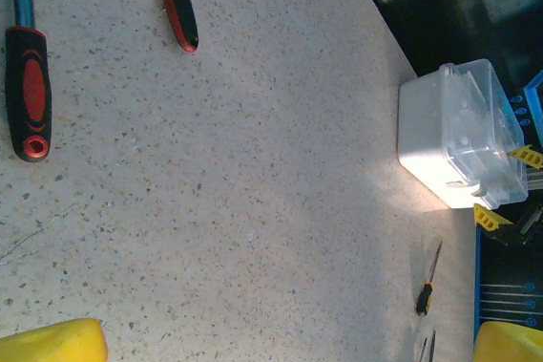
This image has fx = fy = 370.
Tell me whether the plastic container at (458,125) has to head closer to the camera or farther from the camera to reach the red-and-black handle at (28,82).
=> closer
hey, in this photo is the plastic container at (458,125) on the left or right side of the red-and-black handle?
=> right
